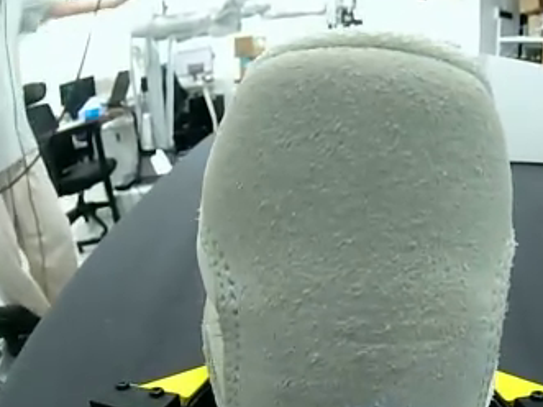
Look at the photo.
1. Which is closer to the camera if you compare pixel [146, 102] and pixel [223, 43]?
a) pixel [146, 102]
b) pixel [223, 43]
a) pixel [146, 102]
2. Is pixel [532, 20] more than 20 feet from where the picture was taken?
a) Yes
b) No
b) No
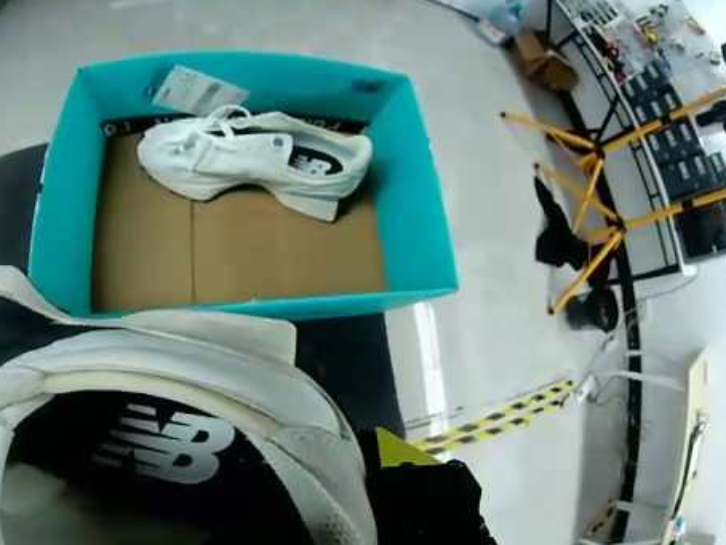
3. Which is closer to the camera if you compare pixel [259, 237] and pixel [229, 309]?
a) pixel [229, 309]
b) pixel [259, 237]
a) pixel [229, 309]
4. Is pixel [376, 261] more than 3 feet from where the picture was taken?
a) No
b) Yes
a) No
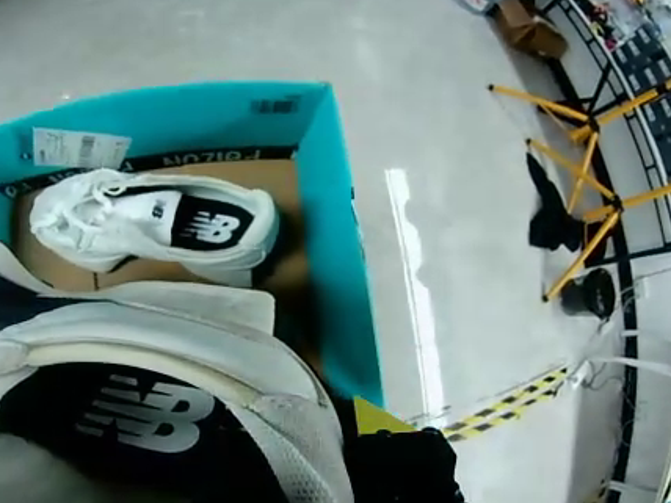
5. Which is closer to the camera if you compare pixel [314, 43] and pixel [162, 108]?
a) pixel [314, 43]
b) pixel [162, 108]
b) pixel [162, 108]
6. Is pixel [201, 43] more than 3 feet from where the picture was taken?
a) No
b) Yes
b) Yes
